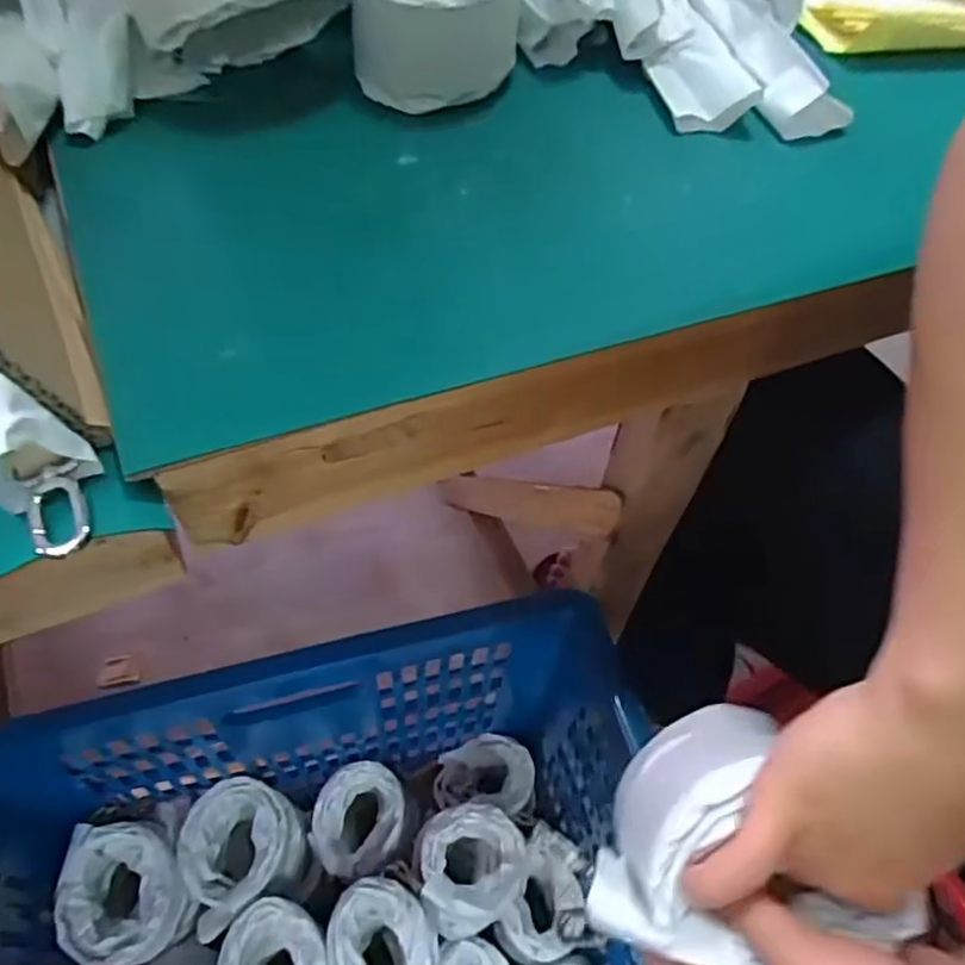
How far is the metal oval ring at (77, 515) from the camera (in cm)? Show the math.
Edges: (59, 475), (59, 559)
True span ≈ 2.7 cm
Span in pixels = 559 − 475 = 84 px
Focal length ≈ 730 px
Depth = focal length × true span ÷ span in pixels = 730 × 2.7 ÷ 84 = 23.5 cm
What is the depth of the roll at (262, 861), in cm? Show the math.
Edges: (221, 780), (220, 935)
True span ≈ 14.1 cm
Span in pixels = √((221 − 220)² + (935 − 780)²) = 155 px
Depth = focal length × true span ÷ span in pixels = 730 × 14.1 ÷ 155 = 66.4 cm
